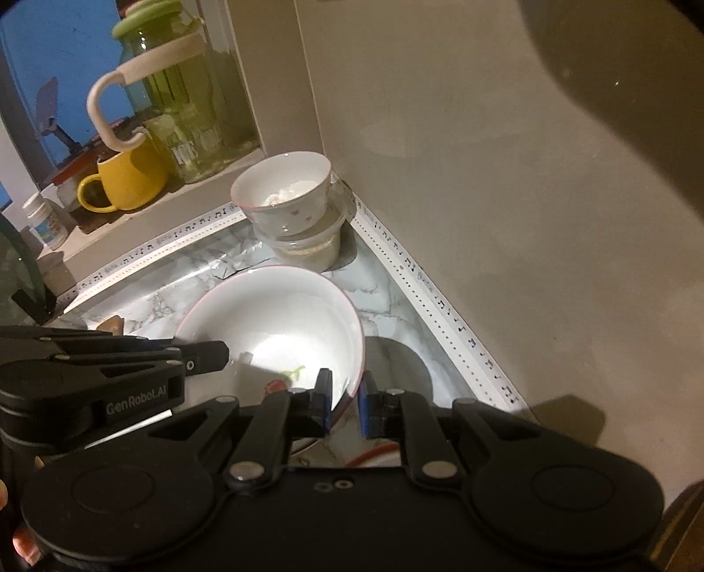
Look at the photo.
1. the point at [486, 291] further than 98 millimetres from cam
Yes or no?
Yes.
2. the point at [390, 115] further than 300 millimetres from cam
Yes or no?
No.
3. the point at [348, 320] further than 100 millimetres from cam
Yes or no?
Yes.
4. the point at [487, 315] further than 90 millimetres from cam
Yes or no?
Yes.
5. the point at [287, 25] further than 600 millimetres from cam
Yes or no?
No.
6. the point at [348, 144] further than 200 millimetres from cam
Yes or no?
Yes.
